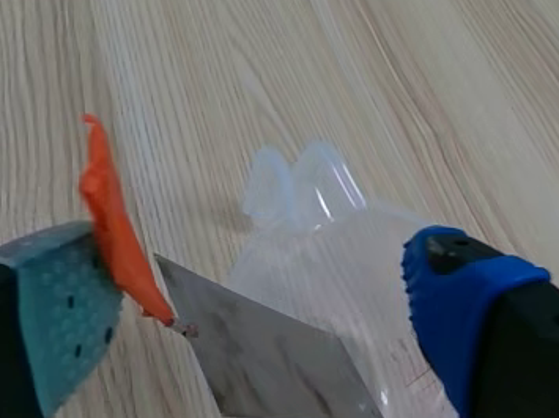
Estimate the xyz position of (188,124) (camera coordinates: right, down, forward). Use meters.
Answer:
(-0.049, -0.046, 0.345)

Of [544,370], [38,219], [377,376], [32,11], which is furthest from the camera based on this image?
[32,11]

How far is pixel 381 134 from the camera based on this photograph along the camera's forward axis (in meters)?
0.367

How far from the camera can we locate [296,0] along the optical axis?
0.420 meters

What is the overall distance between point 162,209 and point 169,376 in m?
0.086

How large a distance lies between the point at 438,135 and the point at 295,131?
0.297 feet

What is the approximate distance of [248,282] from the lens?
29.2cm

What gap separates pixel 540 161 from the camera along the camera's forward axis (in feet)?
1.246

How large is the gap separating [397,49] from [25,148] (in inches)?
9.40

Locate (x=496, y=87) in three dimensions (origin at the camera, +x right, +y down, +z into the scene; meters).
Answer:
(0.147, -0.082, 0.410)

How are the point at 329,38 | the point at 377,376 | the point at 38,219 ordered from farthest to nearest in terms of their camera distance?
the point at 329,38
the point at 38,219
the point at 377,376

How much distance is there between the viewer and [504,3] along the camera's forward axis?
1.527 ft

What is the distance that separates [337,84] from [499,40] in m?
0.142

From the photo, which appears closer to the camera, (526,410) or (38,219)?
(526,410)

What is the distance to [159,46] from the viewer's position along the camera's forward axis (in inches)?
14.68

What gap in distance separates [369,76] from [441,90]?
49 mm

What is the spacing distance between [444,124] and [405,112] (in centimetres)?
2.6

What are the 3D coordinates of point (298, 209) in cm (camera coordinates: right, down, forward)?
(0.8, 0.0, 23.7)

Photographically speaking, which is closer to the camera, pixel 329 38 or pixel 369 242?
pixel 369 242

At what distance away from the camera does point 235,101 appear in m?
0.360

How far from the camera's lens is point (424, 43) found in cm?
42.1

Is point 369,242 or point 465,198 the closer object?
point 369,242

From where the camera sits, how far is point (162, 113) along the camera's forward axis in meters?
0.346
